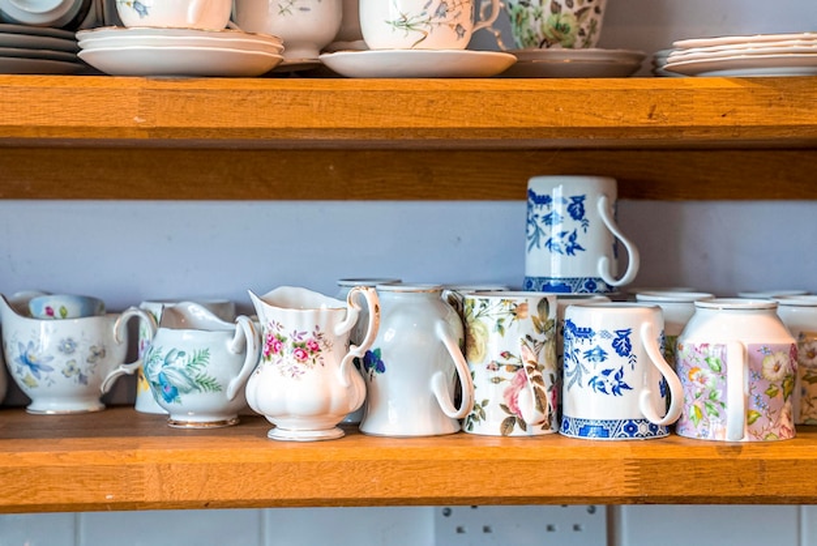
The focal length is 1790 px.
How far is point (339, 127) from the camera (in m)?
1.225
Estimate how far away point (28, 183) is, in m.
1.440
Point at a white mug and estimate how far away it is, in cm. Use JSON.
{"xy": [512, 362], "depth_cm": 129.7}
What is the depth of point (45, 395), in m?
1.385
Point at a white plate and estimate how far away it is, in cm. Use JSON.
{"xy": [180, 60], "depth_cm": 123.1}
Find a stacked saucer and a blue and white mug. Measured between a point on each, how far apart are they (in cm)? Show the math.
Stacked saucer: pixel (179, 52), depth ≈ 122.5 cm
Blue and white mug: pixel (617, 374), depth ≈ 127.8 cm
Gap across the image ≈ 37.9 cm
Depth gap = 127.8 - 122.5 = 5.3 cm
Distance = sqrt(gap across the image^2 + depth gap^2) = sqrt(37.9^2 + 5.3^2) = 38.3 cm
